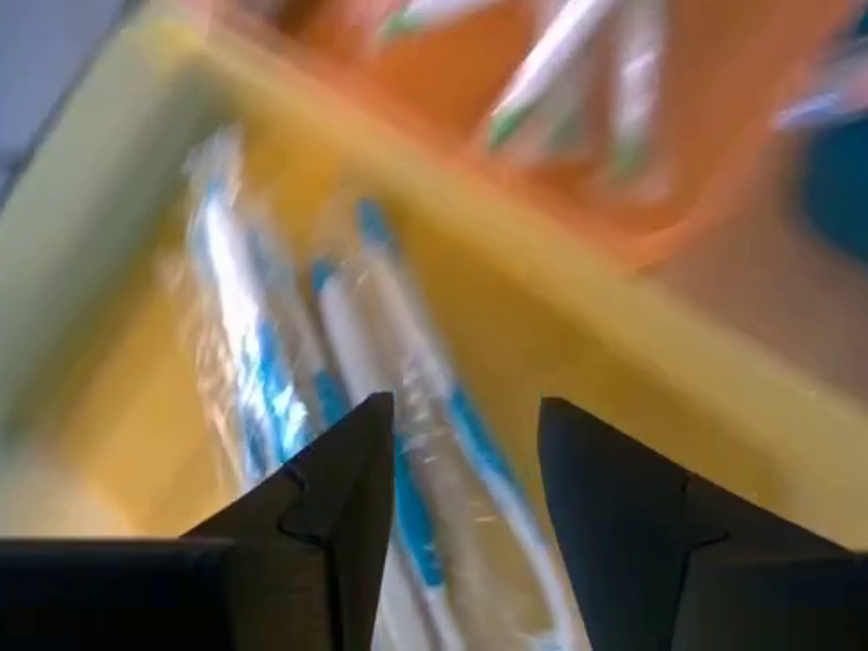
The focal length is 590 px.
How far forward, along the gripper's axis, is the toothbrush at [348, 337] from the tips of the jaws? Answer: Roughly 9.3cm
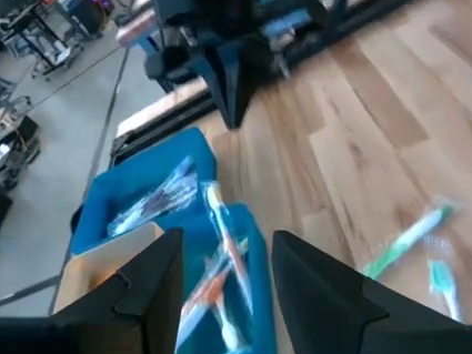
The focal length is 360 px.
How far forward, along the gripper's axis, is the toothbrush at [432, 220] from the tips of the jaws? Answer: Roughly 23.6cm
